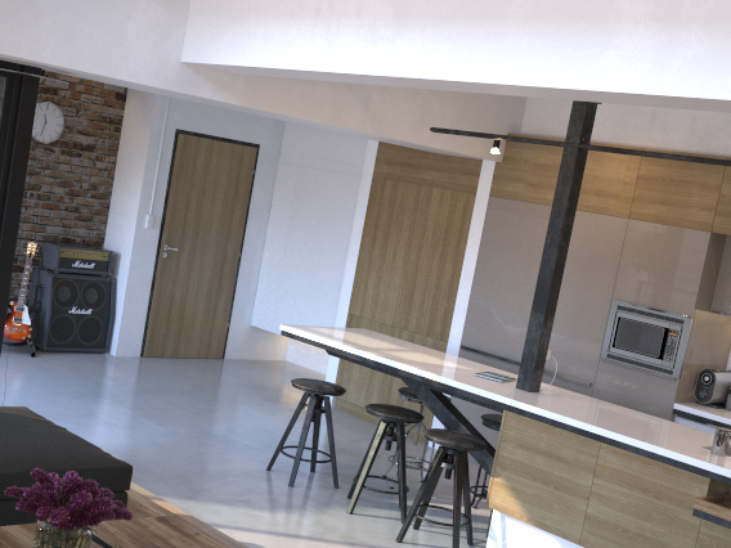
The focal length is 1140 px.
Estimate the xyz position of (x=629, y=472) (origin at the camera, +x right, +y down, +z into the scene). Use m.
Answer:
(1.31, 0.99, 5.75)

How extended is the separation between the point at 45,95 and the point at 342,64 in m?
5.07

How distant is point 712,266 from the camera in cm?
756

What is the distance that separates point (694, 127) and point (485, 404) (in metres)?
2.45

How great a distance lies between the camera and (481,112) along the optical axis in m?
8.39

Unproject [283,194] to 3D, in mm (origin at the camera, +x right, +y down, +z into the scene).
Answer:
(-800, -771, 11133)

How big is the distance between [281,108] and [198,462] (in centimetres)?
229

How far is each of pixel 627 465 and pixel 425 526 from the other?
4.79 feet

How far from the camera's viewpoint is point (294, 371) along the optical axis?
36.8 ft

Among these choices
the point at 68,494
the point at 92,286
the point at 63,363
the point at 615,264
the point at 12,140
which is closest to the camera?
the point at 68,494

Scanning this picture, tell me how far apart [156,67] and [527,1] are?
239 cm

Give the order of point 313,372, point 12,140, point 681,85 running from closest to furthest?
point 681,85 < point 12,140 < point 313,372

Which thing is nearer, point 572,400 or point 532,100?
point 572,400

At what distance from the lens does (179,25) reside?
641cm

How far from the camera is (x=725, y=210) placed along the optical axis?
24.3 feet

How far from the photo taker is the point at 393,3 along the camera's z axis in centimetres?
534

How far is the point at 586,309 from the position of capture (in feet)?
26.4

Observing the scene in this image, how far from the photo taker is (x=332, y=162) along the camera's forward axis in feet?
35.1

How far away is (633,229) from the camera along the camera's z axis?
7847 mm

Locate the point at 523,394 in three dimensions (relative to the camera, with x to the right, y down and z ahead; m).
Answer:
(0.89, 0.68, 6.51)

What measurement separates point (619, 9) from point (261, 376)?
22.0ft

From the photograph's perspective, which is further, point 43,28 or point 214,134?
point 214,134

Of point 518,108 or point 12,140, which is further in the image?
point 518,108
